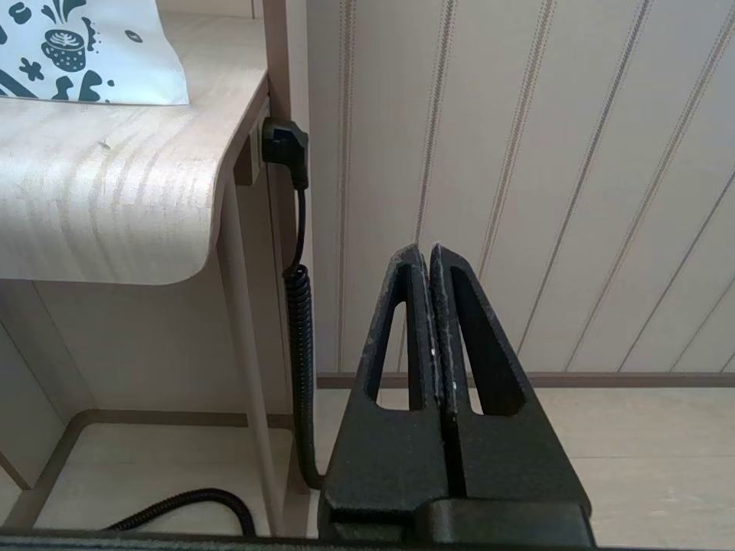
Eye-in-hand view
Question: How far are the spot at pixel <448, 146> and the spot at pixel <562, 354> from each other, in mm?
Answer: 580mm

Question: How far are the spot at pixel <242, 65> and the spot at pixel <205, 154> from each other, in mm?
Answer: 156mm

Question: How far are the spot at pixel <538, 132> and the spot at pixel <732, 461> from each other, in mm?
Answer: 843mm

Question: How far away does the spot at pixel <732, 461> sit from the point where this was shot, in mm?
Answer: 999mm

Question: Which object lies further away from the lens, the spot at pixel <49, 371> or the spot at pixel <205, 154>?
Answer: the spot at pixel <49, 371>

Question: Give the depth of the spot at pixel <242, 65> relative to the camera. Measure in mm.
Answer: 419mm

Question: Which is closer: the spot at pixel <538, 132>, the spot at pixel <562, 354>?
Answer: the spot at pixel <538, 132>

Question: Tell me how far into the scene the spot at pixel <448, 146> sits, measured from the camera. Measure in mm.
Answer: 729mm

